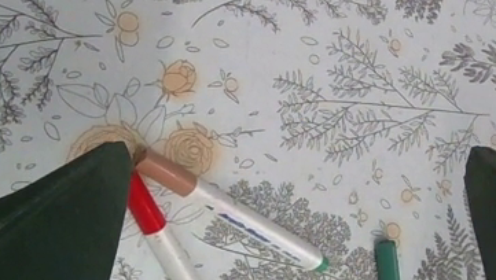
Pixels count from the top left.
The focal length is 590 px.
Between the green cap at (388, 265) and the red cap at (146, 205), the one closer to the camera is the red cap.
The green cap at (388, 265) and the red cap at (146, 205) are 153 millimetres apart.
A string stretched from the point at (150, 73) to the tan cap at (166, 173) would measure 52 millimetres.
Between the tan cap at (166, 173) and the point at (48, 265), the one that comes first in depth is the point at (48, 265).
